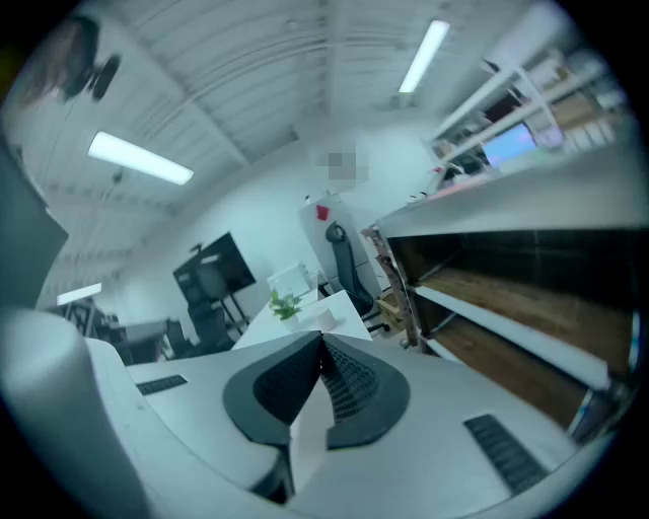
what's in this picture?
it's a fisheye view of a room with a dark gripper in front, a white table with a green potted plant, a black office chair, a dark screen on a stand and shelves on the right.

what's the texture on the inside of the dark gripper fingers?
they have a dark, grid-like textured surface.

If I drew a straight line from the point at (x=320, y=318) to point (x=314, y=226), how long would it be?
Approx. 1.13 metres.

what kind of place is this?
it looks like an office or lab workspace with white walls.

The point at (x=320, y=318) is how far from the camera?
Approx. 0.62 metres.

